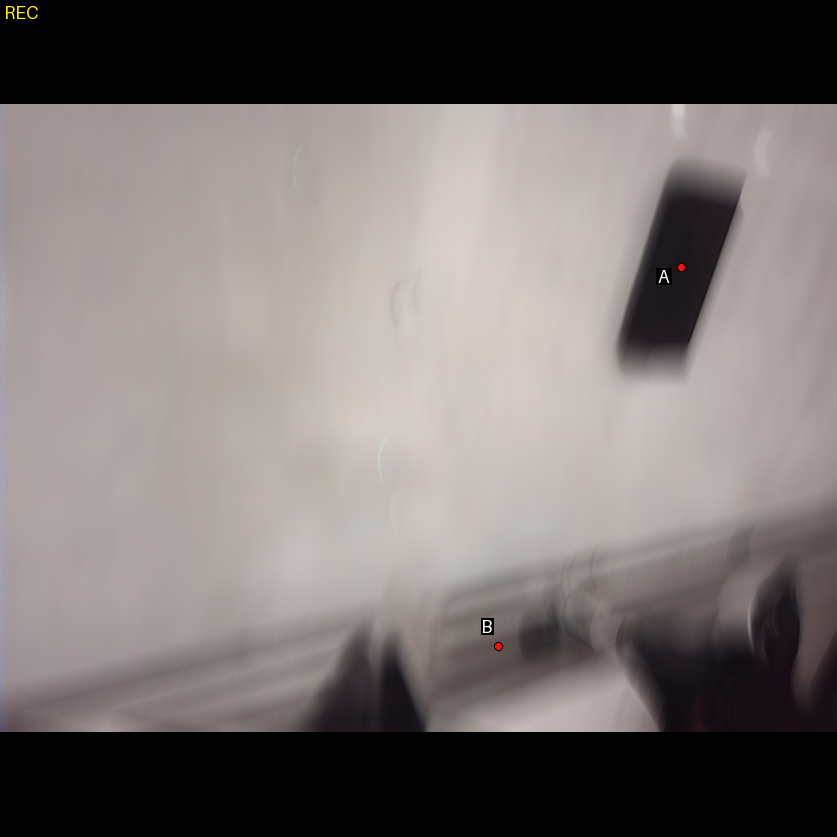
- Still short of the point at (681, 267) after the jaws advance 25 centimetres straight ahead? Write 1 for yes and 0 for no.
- 1
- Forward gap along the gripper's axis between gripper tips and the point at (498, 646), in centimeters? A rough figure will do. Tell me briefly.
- Approx. 27 centimetres.
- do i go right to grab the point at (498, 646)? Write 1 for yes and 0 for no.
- 1
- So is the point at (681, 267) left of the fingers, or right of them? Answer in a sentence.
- The answer is right.
